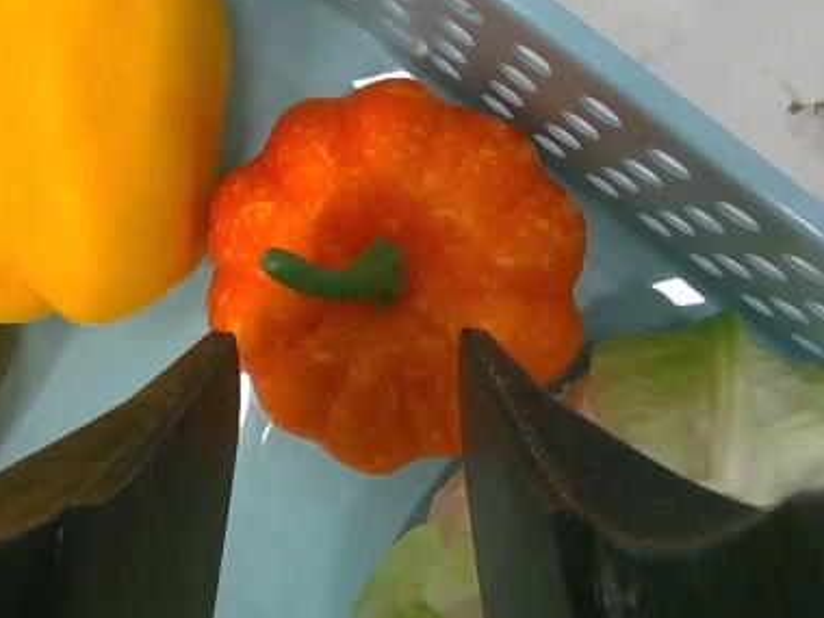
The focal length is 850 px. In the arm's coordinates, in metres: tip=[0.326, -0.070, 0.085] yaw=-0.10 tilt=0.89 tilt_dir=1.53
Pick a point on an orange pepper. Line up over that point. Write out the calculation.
Orange pepper: at (397, 220)
Where the gripper would land: (355, 343)
Offset right in the image ≈ 0.009 m
Offset up in the image ≈ 0.023 m
Image right, in the arm's axes = (cos(yaw), sin(yaw)) = (cos(-0.10), sin(-0.10)) = (0.995, -0.100)
Image up, in the arm's axes = (-sin(yaw), cos(yaw)) = (0.100, 0.995)
Move = offset right × image right + offset up × image up = 0.009 × (0.995, -0.100) + 0.023 × (0.100, 0.995) = (0.011, 0.022) m
New position = tip + move = (0.326, -0.070) + (0.011, 0.022) = (0.337, -0.048) m
Length of the move = √(0.011² + 0.022²) = 0.025 m
Lined up already (within 0.02 m)? 0.025 ≥ 0.02, so no
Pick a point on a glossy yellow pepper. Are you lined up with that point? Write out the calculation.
Glossy yellow pepper: at (35, 57)
Where the gripper would land: (355, 343)
Offset right in the image ≈ -0.055 m
Offset up in the image ≈ 0.053 m
Image right, in the arm's axes = (cos(yaw), sin(yaw)) = (cos(-0.10), sin(-0.10)) = (0.995, -0.100)
Image up, in the arm's axes = (-sin(yaw), cos(yaw)) = (0.100, 0.995)
Move = offset right × image right + offset up × image up = -0.055 × (0.995, -0.100) + 0.053 × (0.100, 0.995) = (-0.049, 0.058) m
New position = tip + move = (0.326, -0.070) + (-0.049, 0.058) = (0.277, -0.012) m
Length of the move = √((-0.049)² + 0.058²) = 0.076 m
Lined up (within 0.02 m)? 0.076 ≥ 0.02, so no
